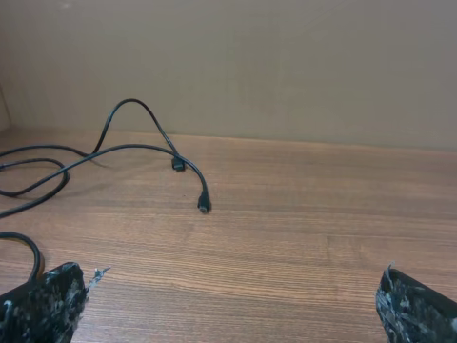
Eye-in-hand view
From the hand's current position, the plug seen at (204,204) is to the left.
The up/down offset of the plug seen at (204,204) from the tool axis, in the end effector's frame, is 0.151 m down.
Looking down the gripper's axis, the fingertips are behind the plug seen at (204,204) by 0.286 m.
